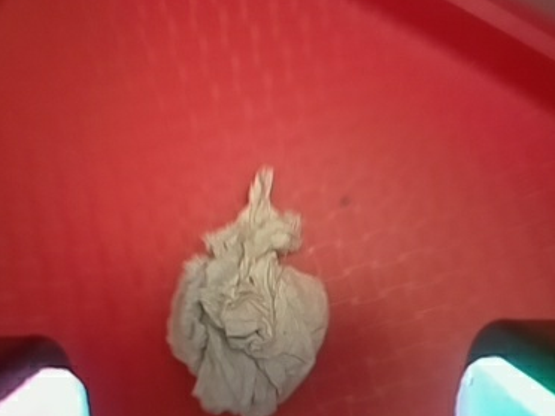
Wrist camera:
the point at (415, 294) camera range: 16.8 centimeters
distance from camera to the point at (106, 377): 15.7 centimeters
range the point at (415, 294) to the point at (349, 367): 3.3 centimeters
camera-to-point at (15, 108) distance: 16.8 centimeters
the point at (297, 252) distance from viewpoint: 16.8 centimeters
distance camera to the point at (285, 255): 16.7 centimeters
